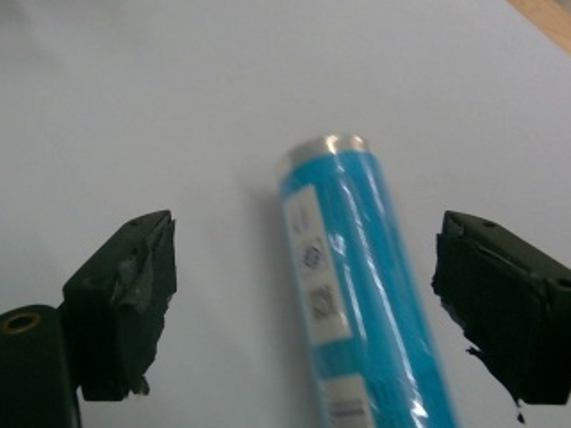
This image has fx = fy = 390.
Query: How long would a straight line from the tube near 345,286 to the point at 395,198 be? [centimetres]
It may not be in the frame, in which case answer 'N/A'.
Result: Around 11 centimetres, point to point.
